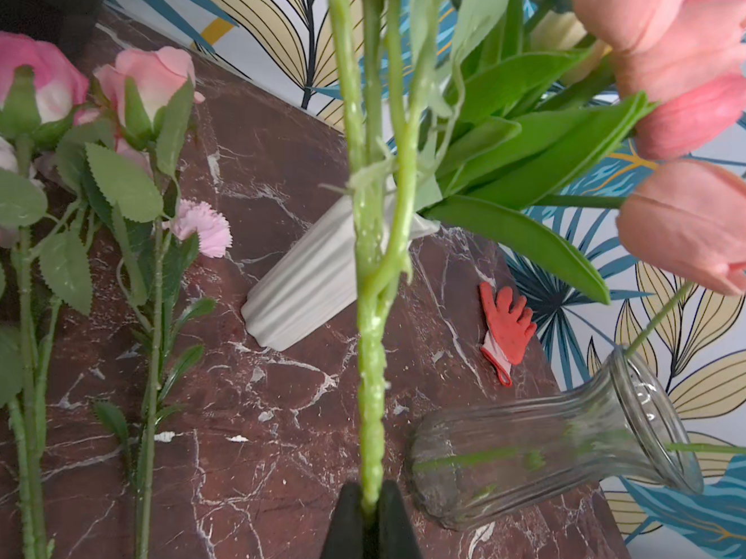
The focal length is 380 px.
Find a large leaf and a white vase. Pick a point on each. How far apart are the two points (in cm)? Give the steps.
Large leaf: pixel (489, 219), depth: about 19.4 cm
White vase: pixel (308, 287), depth: about 27.1 cm
Gap in the image plane: about 11.0 cm
Depth gap = 27.1 - 19.4 = 7.7 cm
Total distance = sqrt(gap in the image plane^2 + depth gap^2) = sqrt(11.0^2 + 7.7^2) = 13.4 cm
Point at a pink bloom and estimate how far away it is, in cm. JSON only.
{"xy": [699, 223], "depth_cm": 12.4}
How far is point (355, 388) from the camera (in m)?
0.379
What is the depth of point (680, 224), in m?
0.127
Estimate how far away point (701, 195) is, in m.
0.126
